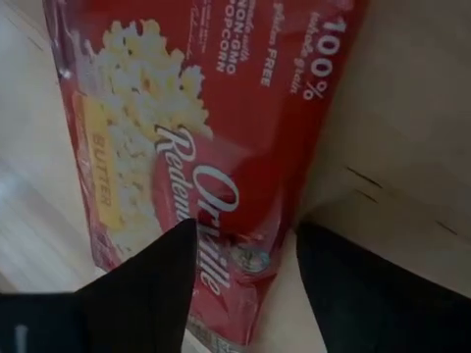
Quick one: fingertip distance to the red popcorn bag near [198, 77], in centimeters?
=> 5.5 centimeters
